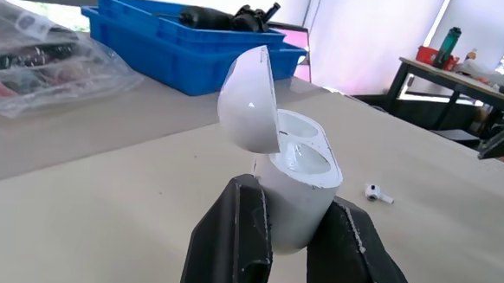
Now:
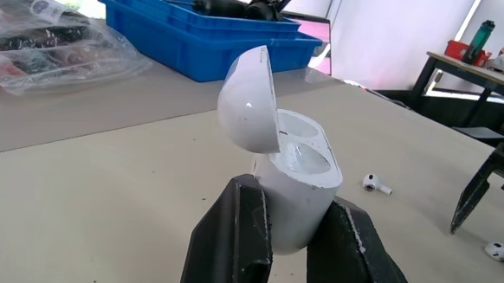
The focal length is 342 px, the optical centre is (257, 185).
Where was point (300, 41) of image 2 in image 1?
[286, 52]
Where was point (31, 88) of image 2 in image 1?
[25, 109]
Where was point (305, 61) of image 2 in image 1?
[291, 70]
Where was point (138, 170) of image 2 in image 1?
[146, 191]
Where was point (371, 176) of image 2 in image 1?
[373, 187]
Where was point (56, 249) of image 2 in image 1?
[75, 282]
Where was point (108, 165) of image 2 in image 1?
[114, 188]
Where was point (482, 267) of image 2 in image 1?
[484, 271]
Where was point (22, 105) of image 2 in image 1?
[15, 126]
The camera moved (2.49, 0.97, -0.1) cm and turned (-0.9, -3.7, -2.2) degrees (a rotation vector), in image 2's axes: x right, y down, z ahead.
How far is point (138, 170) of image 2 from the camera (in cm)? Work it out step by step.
Same point in image 1: (146, 191)
Lens distortion: small
Corrected for the turn = (146, 191) rotated by (0.9, 3.7, 2.2) degrees = (170, 182)
Shift in x = 170 − 138 = 32 px
Pixels from centre = 170 − 257 = -87 px
Depth = (focal length × move right − pixels from centre × move ahead) / shift = (342 × 2.49 − (-87) × (-0.1)) / 32 = (851.58 − 8.7) / 32 = 842.88 / 32 = 26.3 cm
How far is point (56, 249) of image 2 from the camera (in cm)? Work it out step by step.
Same point in image 1: (75, 282)
Lens distortion: small
Corrected for the turn = (75, 282) rotated by (0.9, 3.7, 2.2) degrees = (100, 267)
Shift in x = 100 − 56 = 44 px
Pixels from centre = 100 − 257 = -157 px
Depth = (focal length × move right − pixels from centre × move ahead) / shift = (342 × 2.49 − (-157) × (-0.1)) / 44 = (851.58 − 15.7) / 44 = 835.88 / 44 = 19.0 cm
